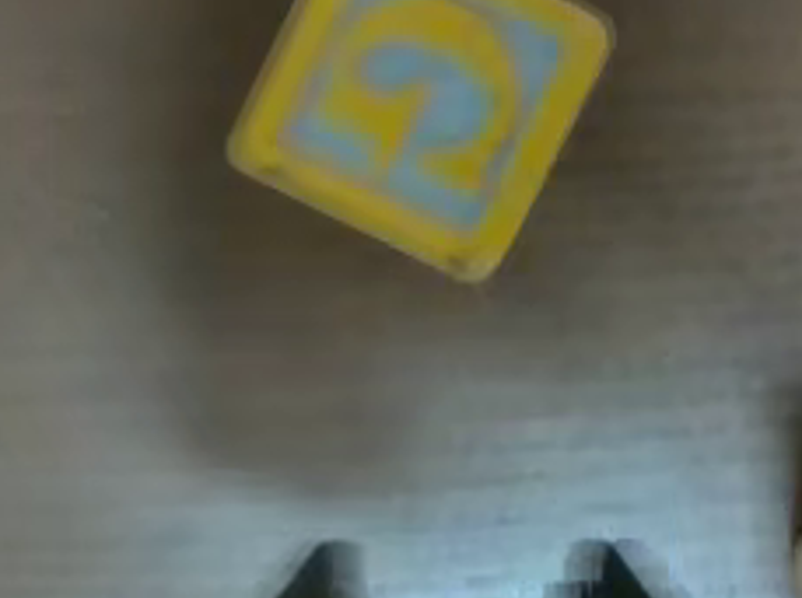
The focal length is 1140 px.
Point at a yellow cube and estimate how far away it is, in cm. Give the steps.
Position in the image: (432, 64)
Edges: (288, 24), (554, 157)
Span in the image = √((554 - 288)² + (157 - 24)²) = 297 px
Real span ≈ 3.1 cm
Distance from the camera = focal length × real span / span in the image = 1140 × 3.1 / 297 = 11.9 cm
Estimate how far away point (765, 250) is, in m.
0.148
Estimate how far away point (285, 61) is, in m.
0.117
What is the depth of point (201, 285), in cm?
14.9
